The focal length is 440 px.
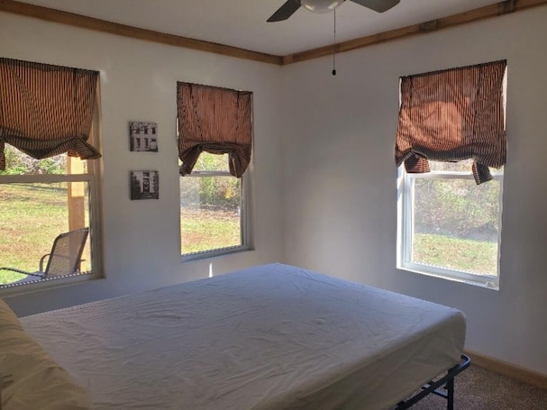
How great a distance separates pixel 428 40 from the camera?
10.7ft

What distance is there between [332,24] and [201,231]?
6.71 feet

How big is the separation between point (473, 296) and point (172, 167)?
2.52 metres

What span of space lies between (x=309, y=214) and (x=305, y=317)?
202 cm

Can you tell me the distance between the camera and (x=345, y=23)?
329 cm

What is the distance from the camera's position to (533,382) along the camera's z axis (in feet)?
9.27

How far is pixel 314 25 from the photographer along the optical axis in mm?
3336

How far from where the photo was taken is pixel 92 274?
3314mm

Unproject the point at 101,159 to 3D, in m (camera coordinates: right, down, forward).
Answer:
(-1.28, -0.33, 3.26)

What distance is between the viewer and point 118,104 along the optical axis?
130 inches

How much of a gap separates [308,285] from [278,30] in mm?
2001

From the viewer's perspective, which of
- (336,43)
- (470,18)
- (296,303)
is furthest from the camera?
(336,43)

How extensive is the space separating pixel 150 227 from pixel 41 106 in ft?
3.80

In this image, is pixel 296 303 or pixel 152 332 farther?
pixel 296 303

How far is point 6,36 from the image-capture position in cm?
281

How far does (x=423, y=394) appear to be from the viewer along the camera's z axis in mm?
1977

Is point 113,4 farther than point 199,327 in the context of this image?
Yes

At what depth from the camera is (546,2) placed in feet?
8.71

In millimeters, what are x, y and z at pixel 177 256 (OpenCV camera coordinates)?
(-808, 435, 3710)

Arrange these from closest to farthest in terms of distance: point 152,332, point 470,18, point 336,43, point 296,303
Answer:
1. point 152,332
2. point 296,303
3. point 470,18
4. point 336,43

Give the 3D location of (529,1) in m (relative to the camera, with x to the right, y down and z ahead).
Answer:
(1.61, -1.28, 2.72)

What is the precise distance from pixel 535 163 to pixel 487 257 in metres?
0.75

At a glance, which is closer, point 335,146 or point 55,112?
point 55,112
